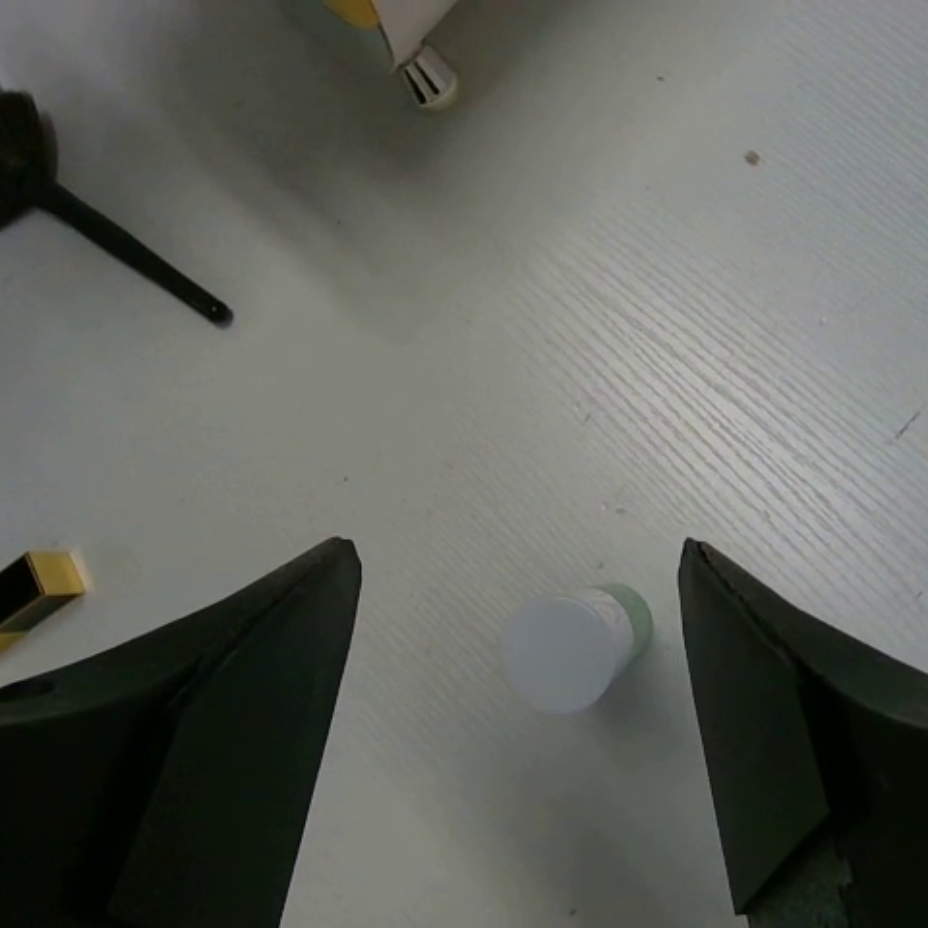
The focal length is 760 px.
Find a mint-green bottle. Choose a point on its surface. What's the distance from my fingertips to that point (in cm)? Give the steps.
Where the fingertips would meet: pixel (517, 559), depth ≈ 14.9 cm
Mint-green bottle: pixel (573, 650), depth ≈ 18.9 cm
Ahead = object depth − fingertip depth = 18.9 − 14.9 = 4.0 cm
Right of the fingertips ≈ 1.2 cm
Down from the fingertips ≈ 2.7 cm
Distance = √(ahead² + right² + down²) = √(4.0² + 1.2² + 2.7²) = 5.0 cm
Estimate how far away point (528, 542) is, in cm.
31.4
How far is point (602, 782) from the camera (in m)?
0.30
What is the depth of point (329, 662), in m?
0.14
